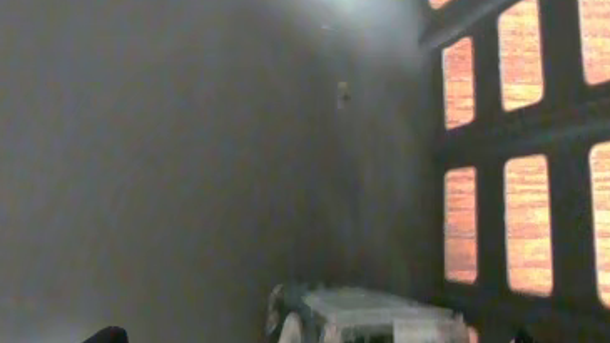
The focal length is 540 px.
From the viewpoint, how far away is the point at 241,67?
0.150 m

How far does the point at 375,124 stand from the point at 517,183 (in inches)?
2.00

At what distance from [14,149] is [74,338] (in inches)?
1.95

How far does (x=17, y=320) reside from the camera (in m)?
0.132

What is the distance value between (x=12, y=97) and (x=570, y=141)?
130 millimetres

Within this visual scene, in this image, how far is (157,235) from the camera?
0.462 ft

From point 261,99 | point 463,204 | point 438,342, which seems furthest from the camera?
point 261,99

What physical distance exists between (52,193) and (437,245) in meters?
0.099

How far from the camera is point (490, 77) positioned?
0.121 m

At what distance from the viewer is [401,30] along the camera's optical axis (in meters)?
0.152

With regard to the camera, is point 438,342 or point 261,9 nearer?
point 438,342

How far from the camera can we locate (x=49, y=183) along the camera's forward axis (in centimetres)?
13.7

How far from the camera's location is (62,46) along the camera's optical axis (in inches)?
5.59

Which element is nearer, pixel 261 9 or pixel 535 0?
pixel 535 0

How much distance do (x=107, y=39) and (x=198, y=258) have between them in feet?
0.205

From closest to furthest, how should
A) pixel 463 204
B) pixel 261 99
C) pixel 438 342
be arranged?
pixel 438 342, pixel 463 204, pixel 261 99

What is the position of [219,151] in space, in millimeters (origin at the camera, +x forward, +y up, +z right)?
(146, 5, -23)

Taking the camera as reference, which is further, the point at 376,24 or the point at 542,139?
the point at 376,24

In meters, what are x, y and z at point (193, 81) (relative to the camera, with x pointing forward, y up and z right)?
(0.147, 0.024, -0.030)

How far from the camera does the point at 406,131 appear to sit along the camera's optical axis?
5.95 inches

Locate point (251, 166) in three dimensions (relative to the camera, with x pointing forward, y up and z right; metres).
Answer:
(0.147, 0.001, -0.014)

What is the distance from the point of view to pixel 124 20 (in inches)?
5.73

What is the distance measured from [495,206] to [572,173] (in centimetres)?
2.3
